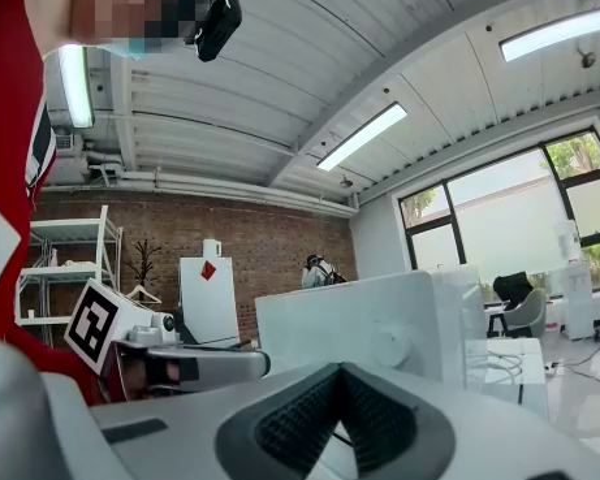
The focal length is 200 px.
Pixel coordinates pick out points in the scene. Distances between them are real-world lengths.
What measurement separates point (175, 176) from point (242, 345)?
2074mm

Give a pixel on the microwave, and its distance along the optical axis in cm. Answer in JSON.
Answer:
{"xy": [366, 316], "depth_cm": 19.4}

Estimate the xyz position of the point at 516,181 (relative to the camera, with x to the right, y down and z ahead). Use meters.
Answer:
(2.953, -0.986, 1.752)

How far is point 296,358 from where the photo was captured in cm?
30.7

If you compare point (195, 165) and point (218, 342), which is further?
point (195, 165)

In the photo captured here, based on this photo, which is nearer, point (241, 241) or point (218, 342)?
point (218, 342)

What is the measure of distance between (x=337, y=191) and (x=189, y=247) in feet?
8.686

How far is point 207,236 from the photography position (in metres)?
2.627

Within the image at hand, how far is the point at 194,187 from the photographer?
2.453 m

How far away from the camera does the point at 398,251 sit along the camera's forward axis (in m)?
3.115

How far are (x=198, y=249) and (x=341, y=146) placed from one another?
212.0 centimetres

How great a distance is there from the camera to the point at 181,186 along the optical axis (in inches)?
92.73

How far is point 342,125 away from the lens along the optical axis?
7.128 ft

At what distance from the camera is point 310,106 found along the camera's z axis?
1.910 meters

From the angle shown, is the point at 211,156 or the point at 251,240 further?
the point at 251,240

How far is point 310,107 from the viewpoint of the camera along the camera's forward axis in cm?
192.9

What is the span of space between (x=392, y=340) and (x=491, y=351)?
1.614 feet

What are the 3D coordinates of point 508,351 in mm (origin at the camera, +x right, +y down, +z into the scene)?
(533, 280, 280)
